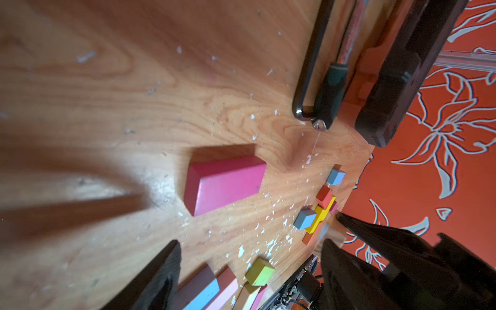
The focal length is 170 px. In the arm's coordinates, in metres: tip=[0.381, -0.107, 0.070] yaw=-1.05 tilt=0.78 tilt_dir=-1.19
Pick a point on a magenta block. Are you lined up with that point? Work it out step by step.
Magenta block: pixel (225, 185)
Spot straight below the gripper: (215, 210)
Gap right in the picture ≈ 0.010 m
Gap up in the picture ≈ 0.015 m
Picture right, in the arm's axes = (cos(yaw), sin(yaw)) = (cos(-1.05), sin(-1.05)) = (0.498, -0.867)
Picture up, in the arm's axes = (-sin(yaw), cos(yaw)) = (0.867, 0.498)
Move = gap right × picture right + gap up × picture up = 0.010 × (0.498, -0.867) + 0.015 × (0.867, 0.498) = (0.018, -0.001) m
Target = tip + move = (0.381, -0.107) + (0.018, -0.001) = (0.399, -0.108) m
Distance to move = √(0.018² + (-0.001)²) = 0.018 m
Lined up (within 0.02 m)? 0.018 < 0.02, so yes
